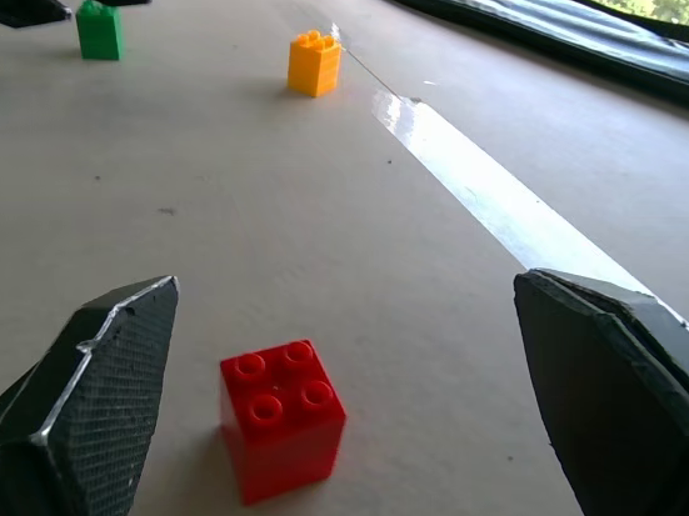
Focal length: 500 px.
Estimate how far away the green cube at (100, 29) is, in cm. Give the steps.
True span ≈ 3.2 cm
Edges: (79, 32), (120, 28)
Apparent span = sqrt((120 - 79)^2 + (32 - 28)^2) = 41 px
Depth = focal length * true span / apparent span = 500 * 3.2 / 41 = 39.0 cm
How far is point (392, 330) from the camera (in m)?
0.215
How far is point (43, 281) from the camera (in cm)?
21.5
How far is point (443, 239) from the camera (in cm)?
26.9
